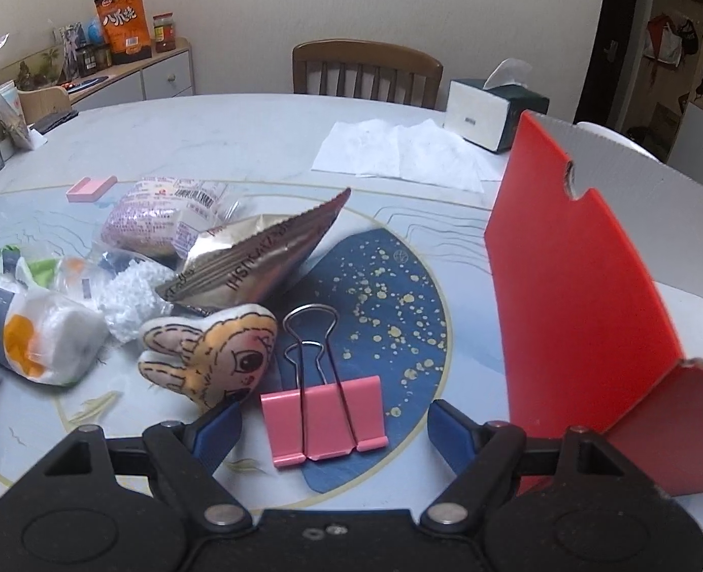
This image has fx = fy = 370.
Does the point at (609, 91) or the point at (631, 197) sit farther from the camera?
point at (609, 91)

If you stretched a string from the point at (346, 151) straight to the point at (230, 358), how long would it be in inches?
11.7

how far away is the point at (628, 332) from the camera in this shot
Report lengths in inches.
3.6

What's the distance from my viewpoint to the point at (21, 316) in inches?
5.4

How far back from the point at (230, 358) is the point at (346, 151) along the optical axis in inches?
9.5

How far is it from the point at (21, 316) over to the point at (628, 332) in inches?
10.1

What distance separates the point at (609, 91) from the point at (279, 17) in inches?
101.4

